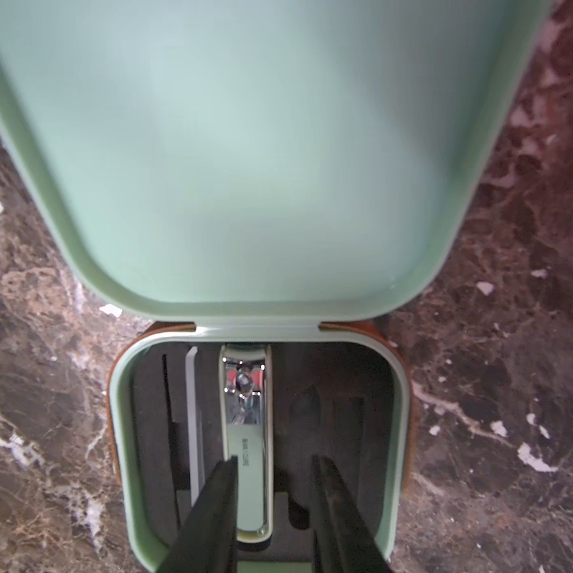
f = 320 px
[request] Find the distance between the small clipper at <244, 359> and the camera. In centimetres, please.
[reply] About 11.4 centimetres.
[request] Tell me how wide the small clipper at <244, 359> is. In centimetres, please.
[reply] About 1.9 centimetres.
